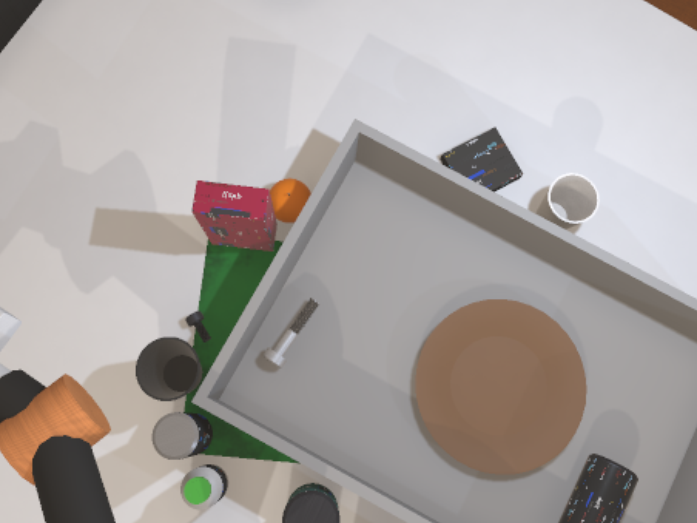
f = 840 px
Roughly how far is the can seen at (310, 517) from the plate seen at (500, 386) in the actual scene (millimetres)? Leave out the unit.
Answer:
311
Please estimate how far the bottle seen at (204, 486) lies from the point at (127, 118). Measure in millimetres. Leave out the unit.
Answer:
519
Distance of the can seen at (310, 517) from the lens (millimetres)? Leave out the unit.
Answer:
970
Distance from camera: which is greater, the point at (484, 181) or the bottle seen at (204, 486)?
Answer:
point at (484, 181)
In this picture, how far from the camera is the point at (444, 287) (millimetres)? Leave out the unit.
Answer:
1144
Check which of the plate seen at (500, 386) and the point at (247, 209) is farther from the camera.
Answer:
plate seen at (500, 386)
In this picture, how far from the camera is the point at (127, 118) (millimetres)? Leave out the unit.
Answer:
1178
Compute the depth of the point at (361, 449) in camera coordinates. Measure in millimetres. Leave out the unit.
Answer:
1102
